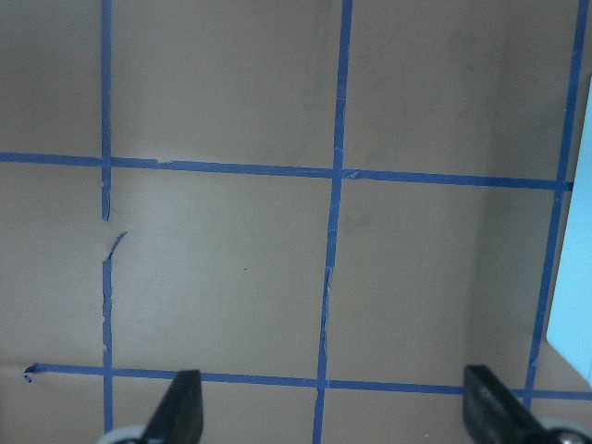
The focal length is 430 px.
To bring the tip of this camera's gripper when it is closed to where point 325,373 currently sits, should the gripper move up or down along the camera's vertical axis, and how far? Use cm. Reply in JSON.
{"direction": "down", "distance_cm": 11.6}

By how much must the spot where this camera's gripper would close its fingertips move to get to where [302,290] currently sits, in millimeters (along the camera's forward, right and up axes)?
(318, -6, -19)

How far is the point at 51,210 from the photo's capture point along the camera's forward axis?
469mm

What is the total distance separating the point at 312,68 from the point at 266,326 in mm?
282

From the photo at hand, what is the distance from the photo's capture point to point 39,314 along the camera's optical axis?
1.598 feet

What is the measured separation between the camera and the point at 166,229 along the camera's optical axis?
1.541 feet

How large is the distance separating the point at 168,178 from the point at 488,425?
0.402 meters

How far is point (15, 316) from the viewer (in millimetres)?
488

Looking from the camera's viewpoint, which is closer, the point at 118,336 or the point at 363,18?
the point at 363,18

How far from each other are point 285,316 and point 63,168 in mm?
289

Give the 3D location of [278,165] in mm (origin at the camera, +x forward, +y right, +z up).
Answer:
(457, -20, 61)

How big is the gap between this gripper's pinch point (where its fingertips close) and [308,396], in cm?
36.7

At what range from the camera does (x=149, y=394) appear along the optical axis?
1.641ft

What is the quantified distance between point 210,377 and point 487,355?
31.7cm

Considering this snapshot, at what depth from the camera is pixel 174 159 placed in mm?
458

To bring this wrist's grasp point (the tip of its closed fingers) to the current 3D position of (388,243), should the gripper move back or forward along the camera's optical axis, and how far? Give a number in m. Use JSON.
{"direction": "forward", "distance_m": 0.308}

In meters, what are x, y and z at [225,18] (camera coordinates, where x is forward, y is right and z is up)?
(0.435, -0.074, 0.207)

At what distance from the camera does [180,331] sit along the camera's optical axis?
0.488 m

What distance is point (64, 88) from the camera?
1.472 feet

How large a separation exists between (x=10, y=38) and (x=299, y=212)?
1.147ft

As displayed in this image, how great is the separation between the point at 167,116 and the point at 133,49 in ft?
0.244

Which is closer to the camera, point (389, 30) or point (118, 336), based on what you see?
point (389, 30)

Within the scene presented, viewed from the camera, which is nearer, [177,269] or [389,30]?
[389,30]

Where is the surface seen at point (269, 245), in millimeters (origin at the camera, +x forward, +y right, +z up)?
(471, -31, -26)

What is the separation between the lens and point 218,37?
17.24 inches
